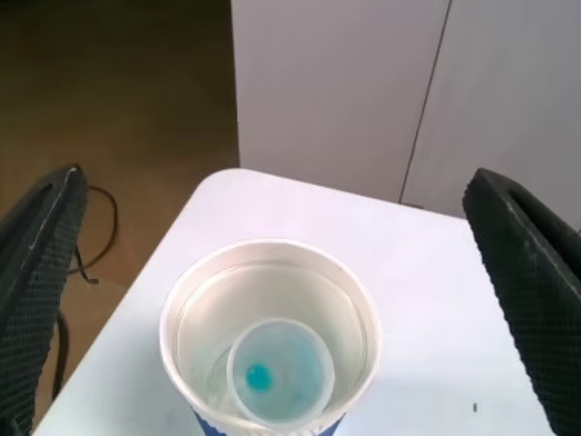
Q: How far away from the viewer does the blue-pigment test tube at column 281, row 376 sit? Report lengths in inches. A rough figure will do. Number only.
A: 7
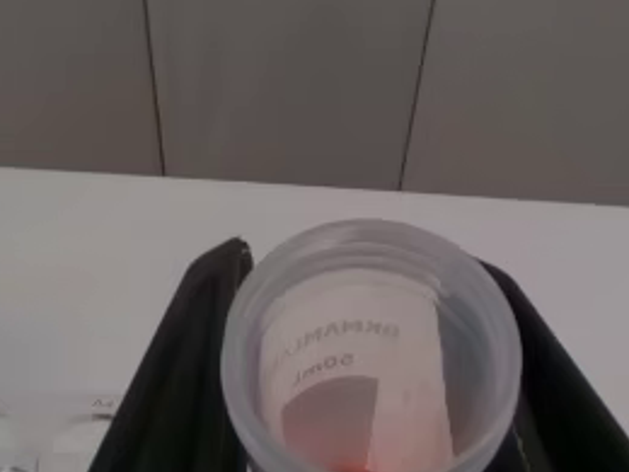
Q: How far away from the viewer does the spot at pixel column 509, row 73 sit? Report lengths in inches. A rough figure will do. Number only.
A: 42
